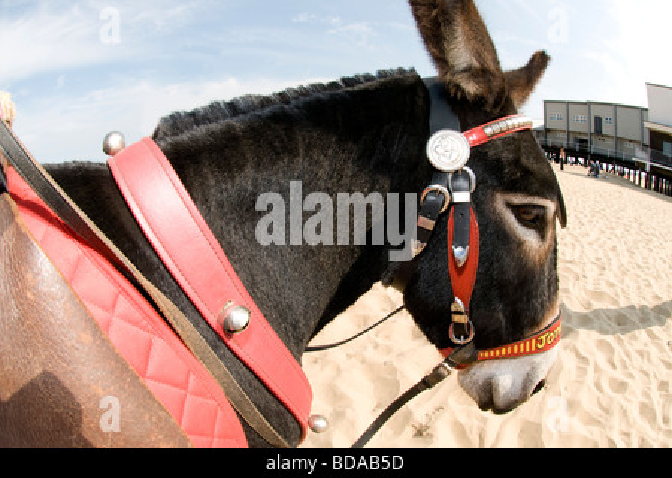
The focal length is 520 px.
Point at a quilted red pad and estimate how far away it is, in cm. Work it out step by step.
Pixel: (135, 329)
Edge pixels: (9, 171), (233, 445)
Apparent span = √((233 − 9)² + (445 − 171)²) = 354 px
Physical span ≈ 35.4 cm
Distance from the camera = focal length × physical span ÷ apparent span = 520 × 35.4 ÷ 354 = 52.0 cm
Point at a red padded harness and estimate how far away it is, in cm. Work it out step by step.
Pixel: (205, 271)
Edge pixels: (124, 151), (306, 429)
Apparent span = √((306 − 124)² + (429 − 151)²) = 332 px
Physical span ≈ 36.4 cm
Distance from the camera = focal length × physical span ÷ apparent span = 520 × 36.4 ÷ 332 = 57.0 cm
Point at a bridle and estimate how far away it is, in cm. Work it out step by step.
Pixel: (459, 247)
Edge pixels: (444, 88), (450, 375)
Apparent span = √((450 − 444)² + (375 − 88)²) = 287 px
Physical span ≈ 39.5 cm
Distance from the camera = focal length × physical span ÷ apparent span = 520 × 39.5 ÷ 287 = 71.6 cm
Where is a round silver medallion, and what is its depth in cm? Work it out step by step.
Pixel: (448, 151)
Edge pixels: (427, 142), (468, 160)
Apparent span = √((468 − 427)² + (160 − 142)²) = 45 px
Physical span ≈ 5.9 cm
Distance from the camera = focal length × physical span ÷ apparent span = 520 × 5.9 ÷ 45 = 68.2 cm
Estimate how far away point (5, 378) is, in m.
0.476
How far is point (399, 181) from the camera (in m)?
0.736
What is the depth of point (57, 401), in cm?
47.7
